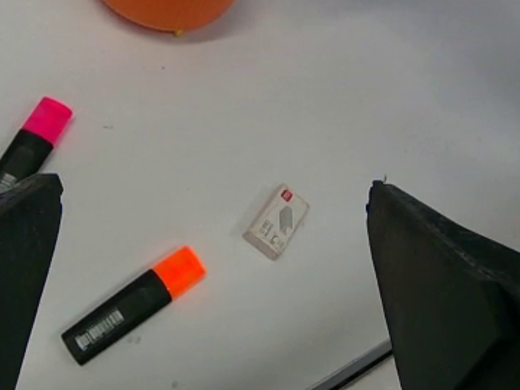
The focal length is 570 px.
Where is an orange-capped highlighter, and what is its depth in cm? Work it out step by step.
Pixel: (154, 288)
Opposite edges: (69, 351), (197, 258)
Span in pixels = √((197 - 69)² + (351 - 258)²) = 158 px
True span ≈ 10.5 cm
Depth = focal length × true span / span in pixels = 570 × 10.5 / 158 = 37.9 cm
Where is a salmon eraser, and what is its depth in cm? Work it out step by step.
Pixel: (270, 233)
Opposite edges: (262, 210), (293, 232)
Span in pixels = √((293 - 262)² + (232 - 210)²) = 38 px
True span ≈ 3.0 cm
Depth = focal length × true span / span in pixels = 570 × 3.0 / 38 = 45.0 cm
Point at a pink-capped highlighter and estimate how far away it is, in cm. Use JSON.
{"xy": [33, 144], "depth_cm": 40.0}
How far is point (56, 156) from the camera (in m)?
0.419
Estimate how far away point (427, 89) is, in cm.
59.5
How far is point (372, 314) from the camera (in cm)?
45.5
